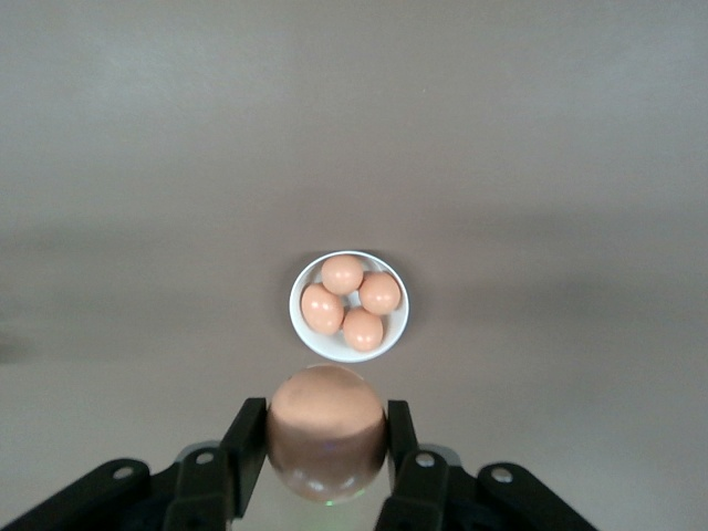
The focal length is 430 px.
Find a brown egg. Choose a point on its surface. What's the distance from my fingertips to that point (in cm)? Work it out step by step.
Where the fingertips would meet: pixel (328, 423), depth ≈ 16.4 cm
Brown egg: pixel (326, 435), depth ≈ 14.6 cm
Forward = object depth − fingertip depth = 14.6 − 16.4 = -1.8 cm
Right of the fingertips ≈ 0.1 cm
Down from the fingertips ≈ -0.2 cm
Straight-line distance = √(forward² + right² + down²) = √((-1.8)² + 0.1² + (-0.2)²) = 1.8 cm
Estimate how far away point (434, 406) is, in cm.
51.9
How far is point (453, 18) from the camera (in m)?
0.391
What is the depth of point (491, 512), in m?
0.101
